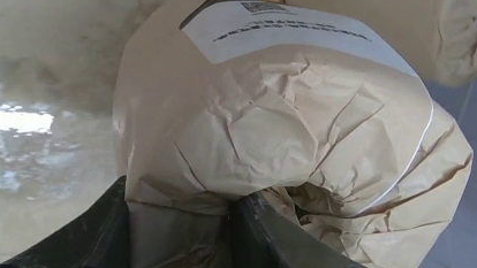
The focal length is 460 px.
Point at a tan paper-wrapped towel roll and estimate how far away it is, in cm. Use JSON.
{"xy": [244, 97], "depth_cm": 11.0}
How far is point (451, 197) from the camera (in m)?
0.14
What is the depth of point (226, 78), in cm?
11.0
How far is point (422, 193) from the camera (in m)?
0.13
